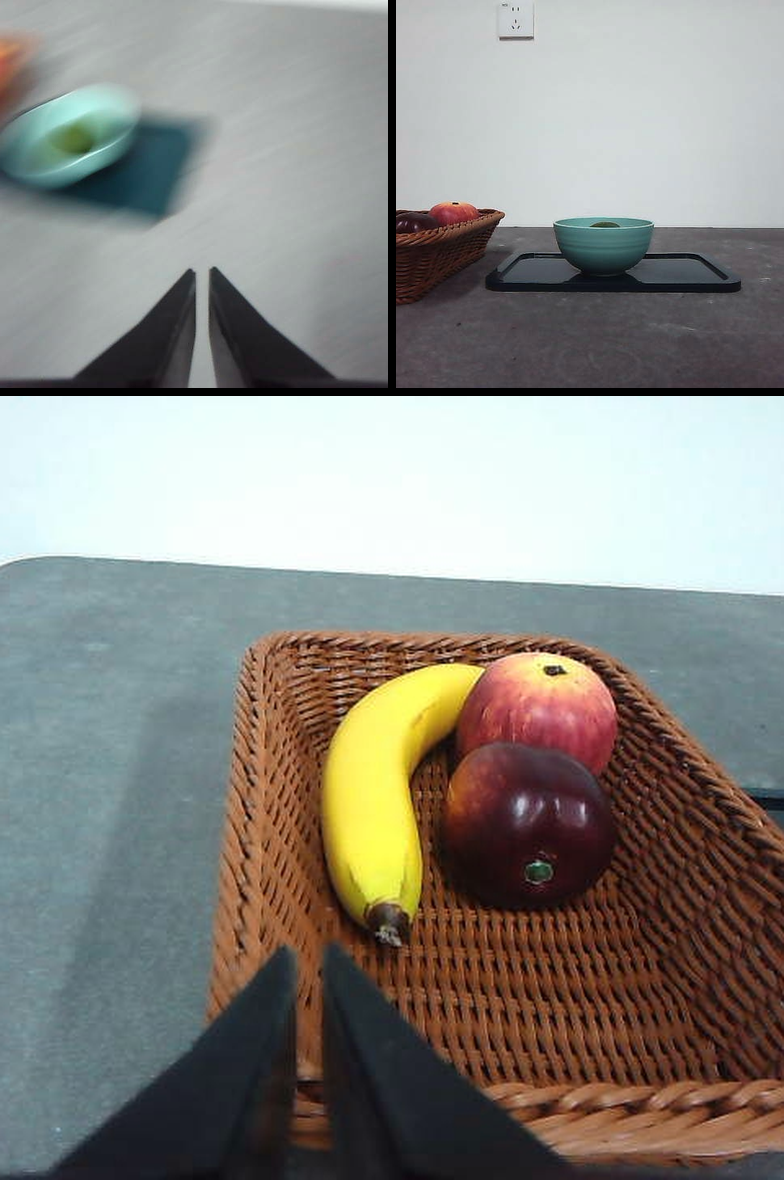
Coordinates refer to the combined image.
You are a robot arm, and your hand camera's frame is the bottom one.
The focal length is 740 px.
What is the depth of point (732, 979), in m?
0.247
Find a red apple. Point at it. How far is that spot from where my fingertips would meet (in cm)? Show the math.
Where the fingertips would meet: pixel (315, 966), depth ≈ 12.3 cm
Red apple: pixel (539, 705), depth ≈ 31.1 cm
Forward = object depth − fingertip depth = 31.1 − 12.3 = 18.8 cm
Right of the fingertips ≈ 9.5 cm
Down from the fingertips ≈ -6.4 cm
Straight-line distance = √(forward² + right² + down²) = √(18.8² + 9.5² + (-6.4)²) = 22.0 cm
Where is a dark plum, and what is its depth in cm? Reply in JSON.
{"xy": [530, 824], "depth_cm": 26.7}
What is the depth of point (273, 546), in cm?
68.2
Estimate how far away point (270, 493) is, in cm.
65.6
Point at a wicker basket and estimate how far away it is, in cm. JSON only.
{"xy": [263, 886], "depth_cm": 23.7}
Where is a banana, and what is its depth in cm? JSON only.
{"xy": [373, 805], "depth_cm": 28.3}
